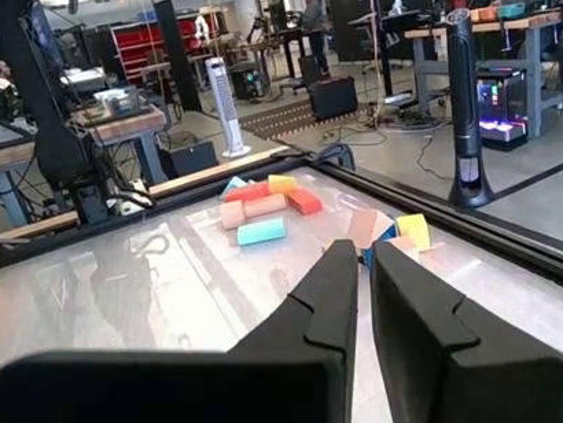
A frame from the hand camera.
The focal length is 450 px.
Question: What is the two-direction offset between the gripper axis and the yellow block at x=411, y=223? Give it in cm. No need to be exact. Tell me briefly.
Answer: You'd move 9 centimetres to the right and 15 centimetres down.

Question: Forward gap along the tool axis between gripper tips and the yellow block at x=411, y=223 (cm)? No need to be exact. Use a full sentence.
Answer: Along where the gripper points, the separation between its tips and the yellow block at x=411, y=223 is 34 centimetres.

